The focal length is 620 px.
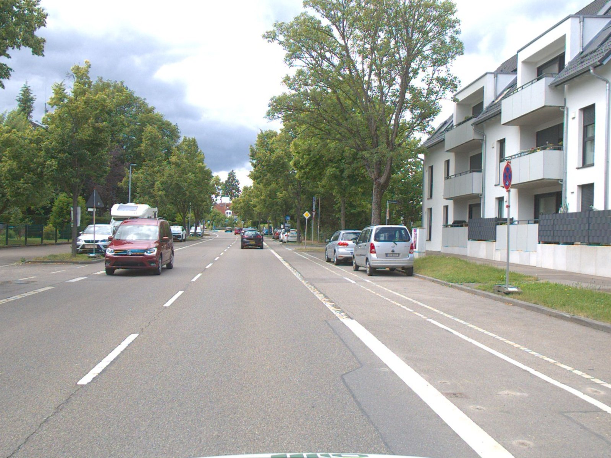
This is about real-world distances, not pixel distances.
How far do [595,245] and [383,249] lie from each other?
694cm

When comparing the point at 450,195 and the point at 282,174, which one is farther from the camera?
the point at 282,174

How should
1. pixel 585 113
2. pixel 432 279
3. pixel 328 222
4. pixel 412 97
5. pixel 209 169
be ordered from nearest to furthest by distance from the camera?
1. pixel 432 279
2. pixel 585 113
3. pixel 412 97
4. pixel 328 222
5. pixel 209 169

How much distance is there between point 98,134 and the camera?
26830mm

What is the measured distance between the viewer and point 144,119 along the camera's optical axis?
197 feet

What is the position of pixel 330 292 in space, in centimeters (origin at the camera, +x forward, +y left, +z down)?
(1532, -63, 151)

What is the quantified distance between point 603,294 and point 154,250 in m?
13.3

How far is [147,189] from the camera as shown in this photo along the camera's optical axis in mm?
50352

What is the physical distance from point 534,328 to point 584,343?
1.29m

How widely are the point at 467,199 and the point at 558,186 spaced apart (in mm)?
11424

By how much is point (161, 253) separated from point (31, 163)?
9.28 metres

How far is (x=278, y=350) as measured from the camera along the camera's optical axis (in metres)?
7.84

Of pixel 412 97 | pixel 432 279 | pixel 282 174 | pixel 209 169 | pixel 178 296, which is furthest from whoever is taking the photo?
pixel 209 169

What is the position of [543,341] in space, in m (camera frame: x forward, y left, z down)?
(8.87, -3.38, 1.52)

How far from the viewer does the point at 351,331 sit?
9.49 m

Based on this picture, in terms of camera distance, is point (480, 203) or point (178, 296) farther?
point (480, 203)

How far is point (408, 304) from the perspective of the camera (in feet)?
42.5

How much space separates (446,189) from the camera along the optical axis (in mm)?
38427

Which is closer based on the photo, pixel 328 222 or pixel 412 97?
pixel 412 97

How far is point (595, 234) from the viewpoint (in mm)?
20805

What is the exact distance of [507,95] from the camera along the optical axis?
2900 centimetres

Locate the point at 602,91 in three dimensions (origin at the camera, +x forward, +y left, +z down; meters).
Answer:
(22.70, -10.78, -4.76)

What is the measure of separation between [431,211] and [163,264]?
27.5 metres
